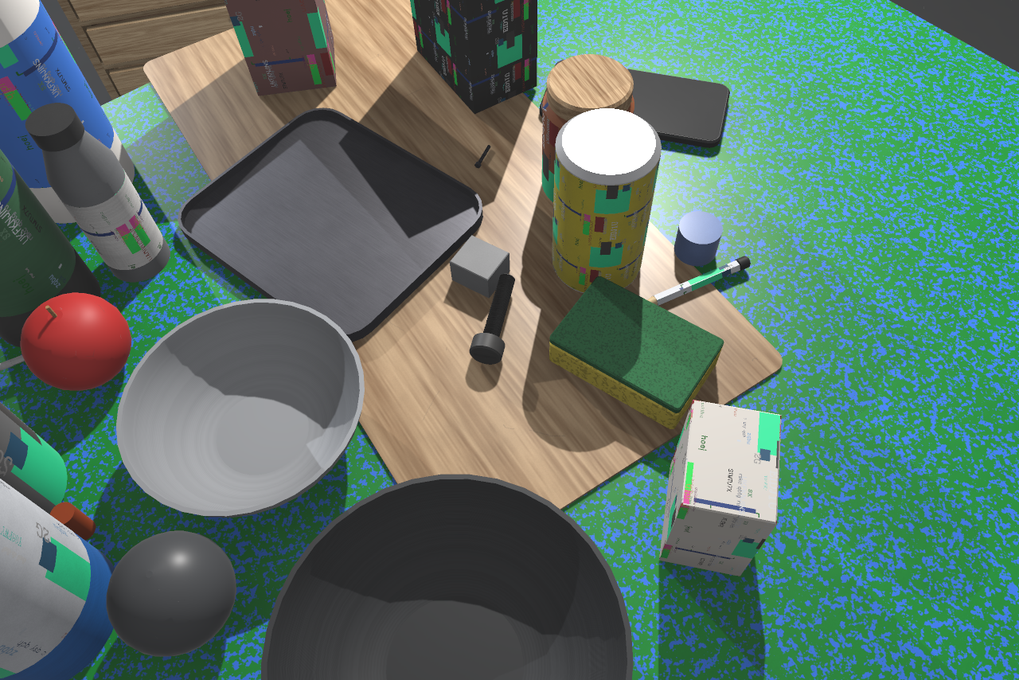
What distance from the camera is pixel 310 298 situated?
1.954 ft

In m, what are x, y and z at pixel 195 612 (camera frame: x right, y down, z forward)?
(-0.165, 0.143, 0.430)

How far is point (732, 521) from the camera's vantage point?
419 millimetres

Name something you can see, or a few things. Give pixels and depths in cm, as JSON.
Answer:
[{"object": "ball", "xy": [171, 593], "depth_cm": 42.5}, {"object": "sponge", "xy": [635, 351], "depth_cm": 53.3}]

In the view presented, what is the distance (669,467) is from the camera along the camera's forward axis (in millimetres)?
524

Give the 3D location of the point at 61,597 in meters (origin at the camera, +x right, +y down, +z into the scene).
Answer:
(-0.232, 0.134, 0.425)

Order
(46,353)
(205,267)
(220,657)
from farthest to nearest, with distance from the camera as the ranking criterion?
(205,267) > (46,353) > (220,657)

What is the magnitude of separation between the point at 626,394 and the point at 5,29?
0.460m

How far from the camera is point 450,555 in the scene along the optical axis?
48.2 centimetres

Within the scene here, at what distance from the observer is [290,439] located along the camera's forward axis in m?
0.537

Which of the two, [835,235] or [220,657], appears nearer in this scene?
[220,657]

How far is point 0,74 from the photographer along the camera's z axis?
0.535 m

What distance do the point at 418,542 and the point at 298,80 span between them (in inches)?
17.13

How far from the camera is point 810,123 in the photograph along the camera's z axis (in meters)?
0.688

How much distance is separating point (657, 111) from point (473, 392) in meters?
0.301

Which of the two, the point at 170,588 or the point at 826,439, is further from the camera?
the point at 826,439

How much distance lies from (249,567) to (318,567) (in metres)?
0.070

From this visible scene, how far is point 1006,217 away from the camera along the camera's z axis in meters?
0.628
